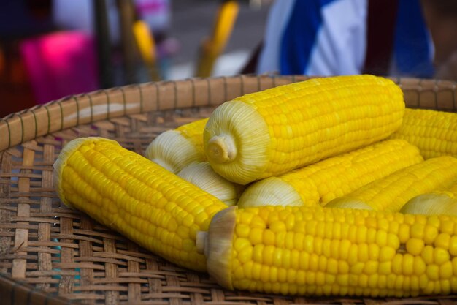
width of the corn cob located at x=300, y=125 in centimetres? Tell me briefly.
Something like 5.6 cm.
